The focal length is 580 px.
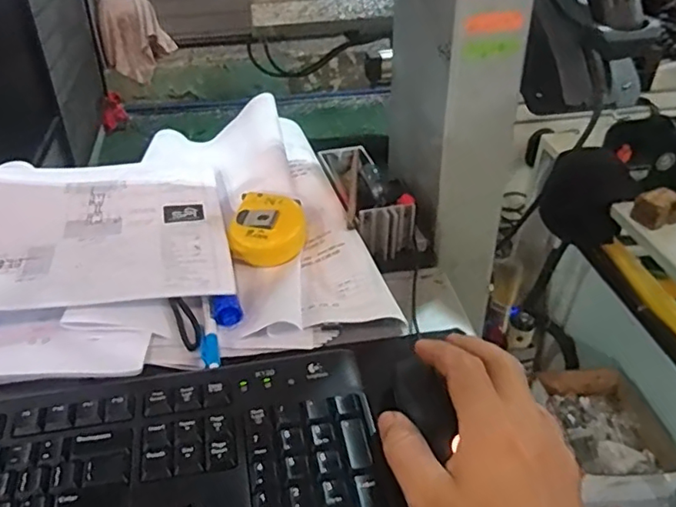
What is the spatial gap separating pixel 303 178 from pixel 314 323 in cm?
17.8

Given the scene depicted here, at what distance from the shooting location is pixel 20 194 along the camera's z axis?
1.739 feet

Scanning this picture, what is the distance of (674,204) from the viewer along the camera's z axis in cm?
114.5

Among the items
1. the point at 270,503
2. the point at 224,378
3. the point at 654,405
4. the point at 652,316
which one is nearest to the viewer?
the point at 270,503

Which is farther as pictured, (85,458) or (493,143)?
(493,143)

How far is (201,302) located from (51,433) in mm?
146

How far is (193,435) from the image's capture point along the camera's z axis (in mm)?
354

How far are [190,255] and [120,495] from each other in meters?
0.205

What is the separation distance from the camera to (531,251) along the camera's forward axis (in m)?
1.731

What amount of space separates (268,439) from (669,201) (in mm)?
1059

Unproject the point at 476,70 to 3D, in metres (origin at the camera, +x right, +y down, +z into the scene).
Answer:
(0.107, -0.143, 0.465)

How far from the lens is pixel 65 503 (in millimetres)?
319

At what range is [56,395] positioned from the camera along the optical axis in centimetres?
37.4

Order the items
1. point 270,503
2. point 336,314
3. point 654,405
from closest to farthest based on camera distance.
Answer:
point 270,503
point 336,314
point 654,405

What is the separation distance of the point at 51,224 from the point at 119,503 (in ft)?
0.896

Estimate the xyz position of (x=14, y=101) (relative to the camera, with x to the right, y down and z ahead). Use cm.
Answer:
(-129.3, -60.6, 223.9)

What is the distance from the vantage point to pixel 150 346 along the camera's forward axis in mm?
413

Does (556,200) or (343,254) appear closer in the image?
(343,254)

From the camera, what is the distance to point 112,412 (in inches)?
14.37

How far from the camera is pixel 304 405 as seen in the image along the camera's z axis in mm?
373

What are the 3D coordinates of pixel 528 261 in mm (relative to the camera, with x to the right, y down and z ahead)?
(550, 24, 1726)

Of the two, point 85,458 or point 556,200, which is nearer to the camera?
point 85,458

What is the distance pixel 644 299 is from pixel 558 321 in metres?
0.429
